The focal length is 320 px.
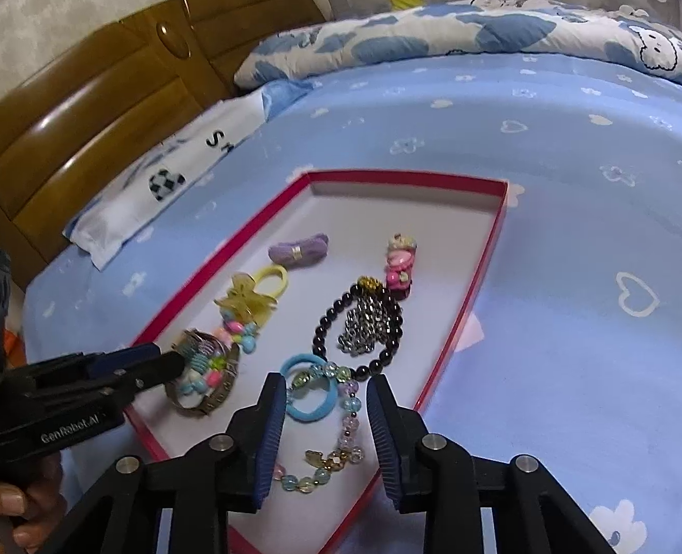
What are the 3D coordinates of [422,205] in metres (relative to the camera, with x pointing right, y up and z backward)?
(0.071, 0.062, -0.266)

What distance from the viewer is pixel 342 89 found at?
0.650m

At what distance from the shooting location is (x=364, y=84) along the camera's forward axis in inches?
24.89

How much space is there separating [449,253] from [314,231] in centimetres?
12.8

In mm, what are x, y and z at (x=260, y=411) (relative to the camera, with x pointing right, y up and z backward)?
(-25, -42, -90)

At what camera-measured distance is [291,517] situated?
0.395 feet

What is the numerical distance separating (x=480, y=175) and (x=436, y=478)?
0.280 m

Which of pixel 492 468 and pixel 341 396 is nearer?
pixel 492 468

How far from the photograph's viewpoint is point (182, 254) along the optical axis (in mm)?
355

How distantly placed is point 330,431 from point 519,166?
28.5 centimetres

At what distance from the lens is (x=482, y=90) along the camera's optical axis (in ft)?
1.404

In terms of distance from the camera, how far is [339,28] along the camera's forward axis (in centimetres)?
84.4

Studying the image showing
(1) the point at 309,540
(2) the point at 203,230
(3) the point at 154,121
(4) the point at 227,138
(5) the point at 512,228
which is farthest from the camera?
(3) the point at 154,121

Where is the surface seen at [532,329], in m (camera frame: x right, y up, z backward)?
(0.109, -0.028, -0.156)

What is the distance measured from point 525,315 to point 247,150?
558 millimetres

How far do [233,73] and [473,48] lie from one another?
83.1 cm

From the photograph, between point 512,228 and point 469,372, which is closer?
point 469,372

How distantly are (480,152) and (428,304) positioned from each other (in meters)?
0.207

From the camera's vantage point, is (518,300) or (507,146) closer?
(518,300)

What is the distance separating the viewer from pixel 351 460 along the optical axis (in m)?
0.135

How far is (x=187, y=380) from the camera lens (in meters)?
0.196

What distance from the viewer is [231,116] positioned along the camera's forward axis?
0.645 metres

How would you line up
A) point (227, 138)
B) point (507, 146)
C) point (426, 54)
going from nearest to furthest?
point (507, 146), point (227, 138), point (426, 54)
